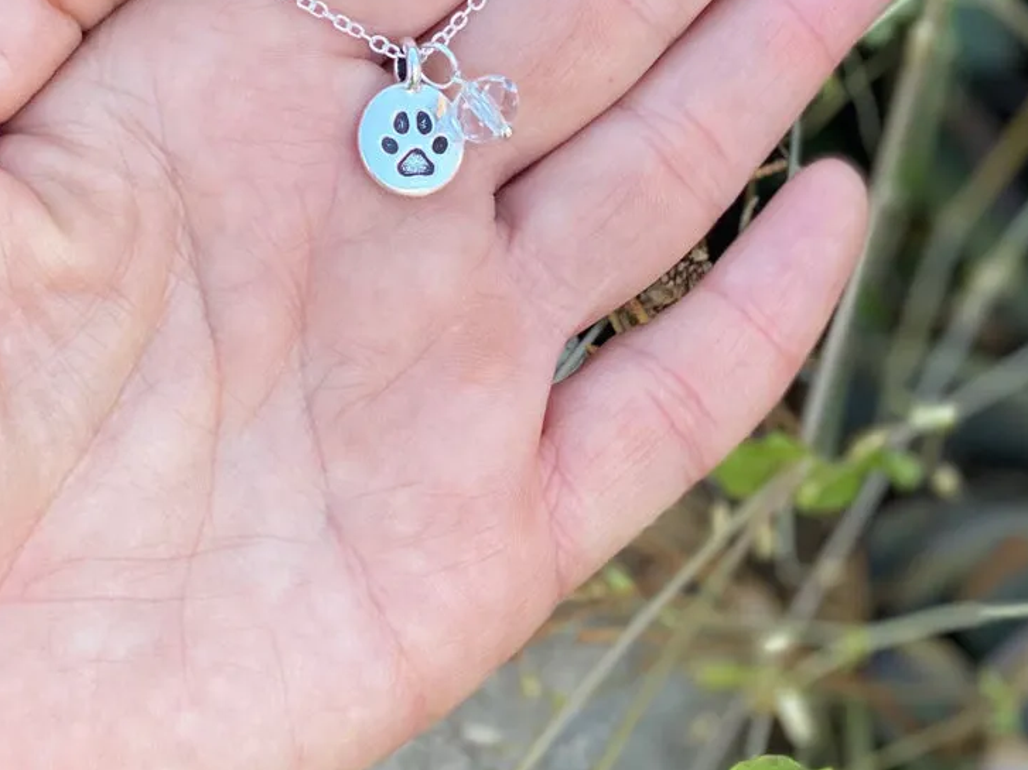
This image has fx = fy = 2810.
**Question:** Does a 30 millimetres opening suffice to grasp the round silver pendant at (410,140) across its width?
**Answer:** Yes.

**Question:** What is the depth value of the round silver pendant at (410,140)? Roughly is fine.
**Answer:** 314 millimetres.

